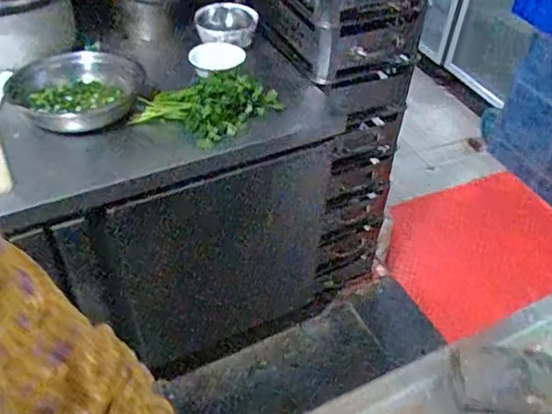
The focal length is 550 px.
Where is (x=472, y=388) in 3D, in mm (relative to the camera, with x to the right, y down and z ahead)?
(242, 223, 677)

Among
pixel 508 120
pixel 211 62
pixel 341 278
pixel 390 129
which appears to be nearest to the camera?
pixel 211 62

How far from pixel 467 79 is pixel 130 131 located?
1.724 m

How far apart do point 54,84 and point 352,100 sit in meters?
0.634

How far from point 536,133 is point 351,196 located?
1233 millimetres

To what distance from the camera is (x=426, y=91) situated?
7.997ft

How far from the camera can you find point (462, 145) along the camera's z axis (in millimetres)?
2606

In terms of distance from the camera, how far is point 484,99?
7.975 feet

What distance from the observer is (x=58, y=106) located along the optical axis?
42.45 inches

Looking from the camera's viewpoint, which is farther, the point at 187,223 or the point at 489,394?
the point at 187,223

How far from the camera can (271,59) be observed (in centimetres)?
127.8

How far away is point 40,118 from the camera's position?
3.491ft

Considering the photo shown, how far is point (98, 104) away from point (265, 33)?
414 mm

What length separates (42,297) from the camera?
1.028 ft

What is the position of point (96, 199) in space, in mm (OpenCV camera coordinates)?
(-350, -14, 1077)

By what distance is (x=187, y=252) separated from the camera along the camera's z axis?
1119 mm

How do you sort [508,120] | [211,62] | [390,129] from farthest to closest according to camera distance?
[508,120]
[390,129]
[211,62]

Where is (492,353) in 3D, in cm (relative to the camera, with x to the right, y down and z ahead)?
(26.7, 18.0, 68.0)

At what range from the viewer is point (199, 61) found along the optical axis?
126.5 centimetres

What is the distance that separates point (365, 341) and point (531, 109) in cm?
127.7

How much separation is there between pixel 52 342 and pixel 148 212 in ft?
2.595

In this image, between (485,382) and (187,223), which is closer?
(485,382)

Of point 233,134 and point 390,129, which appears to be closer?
point 233,134
